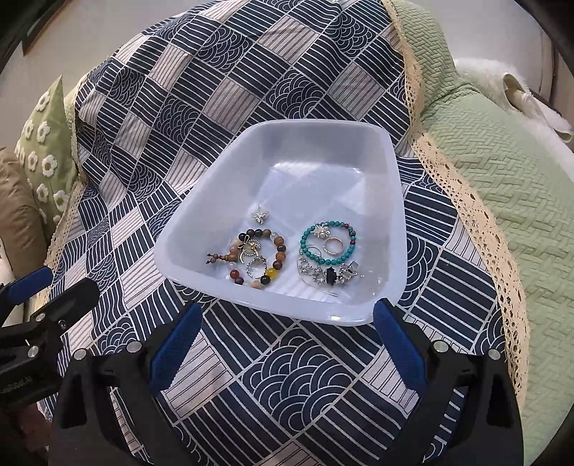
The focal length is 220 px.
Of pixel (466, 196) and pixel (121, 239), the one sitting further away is pixel (121, 239).
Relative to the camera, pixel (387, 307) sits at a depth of 9.4 cm.
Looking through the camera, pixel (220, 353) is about 17.6 cm away.
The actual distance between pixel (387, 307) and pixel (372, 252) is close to 12.3 cm.
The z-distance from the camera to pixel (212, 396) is 15.0 cm.
